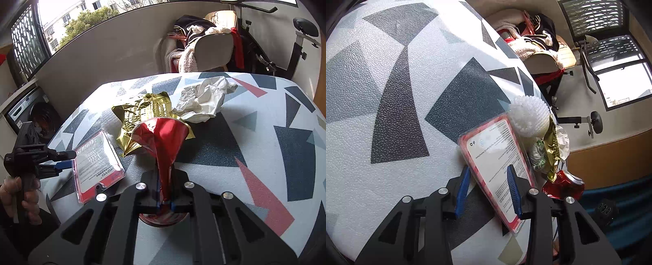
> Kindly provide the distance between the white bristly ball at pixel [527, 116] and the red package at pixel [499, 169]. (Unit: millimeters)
approximately 92 mm
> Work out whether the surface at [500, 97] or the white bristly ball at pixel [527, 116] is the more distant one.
the surface at [500, 97]
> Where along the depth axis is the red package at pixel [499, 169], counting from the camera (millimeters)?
approximately 150 mm
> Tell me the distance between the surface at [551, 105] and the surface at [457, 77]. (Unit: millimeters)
approximately 957 mm
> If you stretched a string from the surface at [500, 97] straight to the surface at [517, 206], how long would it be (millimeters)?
approximately 185 mm
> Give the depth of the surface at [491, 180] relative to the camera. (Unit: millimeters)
approximately 136 mm
